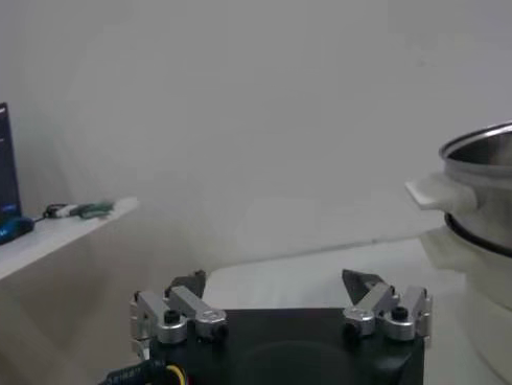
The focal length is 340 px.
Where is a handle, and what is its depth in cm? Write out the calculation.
Location: (440, 194)
Endpoints: (410, 193), (474, 193)
Size in the image = 474 − 410 = 64 px
Physical size ≈ 5.9 cm
Distance from the camera = focal length × physical size / size in the image = 340 × 5.9 / 64 = 31.3 cm
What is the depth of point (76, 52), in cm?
71.4
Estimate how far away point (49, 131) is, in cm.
77.2
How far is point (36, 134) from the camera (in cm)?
78.0
